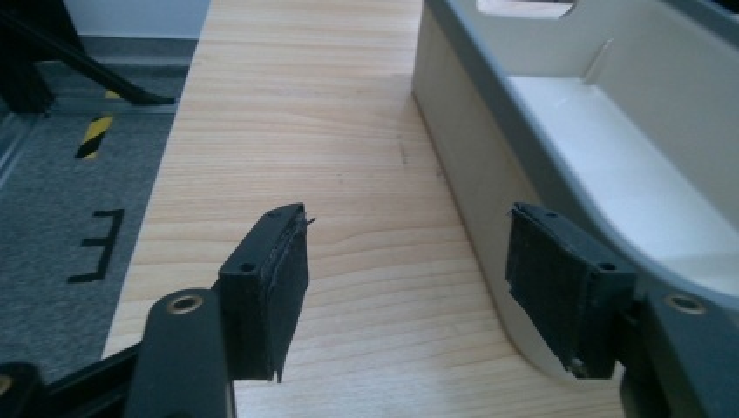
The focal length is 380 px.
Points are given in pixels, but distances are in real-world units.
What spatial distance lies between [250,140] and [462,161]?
137 millimetres

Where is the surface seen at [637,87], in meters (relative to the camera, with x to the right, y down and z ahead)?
(0.212, -0.096, 0.298)

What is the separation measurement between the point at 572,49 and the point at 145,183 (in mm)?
984

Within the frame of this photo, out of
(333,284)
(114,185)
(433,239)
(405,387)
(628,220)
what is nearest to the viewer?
(405,387)

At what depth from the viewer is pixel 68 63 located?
0.999 metres

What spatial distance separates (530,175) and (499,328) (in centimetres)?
8.3

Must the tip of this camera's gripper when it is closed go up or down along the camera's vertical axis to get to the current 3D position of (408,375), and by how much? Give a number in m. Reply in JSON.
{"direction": "down", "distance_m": 0.064}

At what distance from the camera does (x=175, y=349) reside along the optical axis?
55 mm

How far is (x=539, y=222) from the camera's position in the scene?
8.8 centimetres

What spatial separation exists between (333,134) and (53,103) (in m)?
1.286

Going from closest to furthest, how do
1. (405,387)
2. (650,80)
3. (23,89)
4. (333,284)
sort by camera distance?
(405,387) < (333,284) < (650,80) < (23,89)

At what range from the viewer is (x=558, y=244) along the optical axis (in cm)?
7.9

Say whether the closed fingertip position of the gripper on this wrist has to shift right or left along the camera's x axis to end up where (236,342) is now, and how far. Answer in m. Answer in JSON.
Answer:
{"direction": "left", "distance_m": 0.035}

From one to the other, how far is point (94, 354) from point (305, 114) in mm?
706

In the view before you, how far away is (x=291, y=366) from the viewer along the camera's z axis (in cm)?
15.9

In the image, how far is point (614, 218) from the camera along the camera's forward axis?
0.234 m

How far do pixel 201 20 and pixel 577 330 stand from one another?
1.445 metres

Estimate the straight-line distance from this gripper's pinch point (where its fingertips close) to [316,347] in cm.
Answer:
8.1

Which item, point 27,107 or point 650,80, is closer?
point 650,80

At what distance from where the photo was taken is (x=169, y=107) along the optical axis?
1.161m

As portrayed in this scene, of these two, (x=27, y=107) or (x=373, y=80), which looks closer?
(x=373, y=80)

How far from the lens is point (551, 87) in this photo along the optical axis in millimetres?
328

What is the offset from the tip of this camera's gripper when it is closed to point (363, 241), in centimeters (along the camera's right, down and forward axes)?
(-1.3, 1.0, 9.2)

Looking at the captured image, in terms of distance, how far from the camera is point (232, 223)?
0.667 feet

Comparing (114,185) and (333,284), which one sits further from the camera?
(114,185)

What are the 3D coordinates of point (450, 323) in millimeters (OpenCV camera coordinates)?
(38, 54, 180)

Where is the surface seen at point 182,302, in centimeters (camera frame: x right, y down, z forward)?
(-3.3, 1.6, 6.7)
